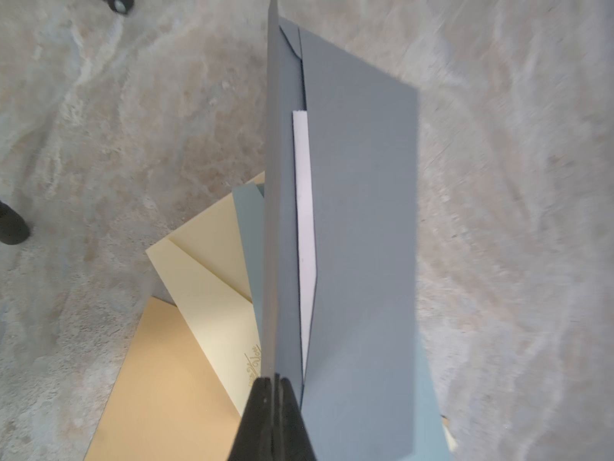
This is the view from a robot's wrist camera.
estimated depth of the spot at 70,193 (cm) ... 15.8
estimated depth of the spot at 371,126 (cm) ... 16.1
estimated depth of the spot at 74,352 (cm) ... 14.5
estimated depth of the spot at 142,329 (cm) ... 15.4
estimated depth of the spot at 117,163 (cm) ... 16.6
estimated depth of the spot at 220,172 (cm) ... 17.7
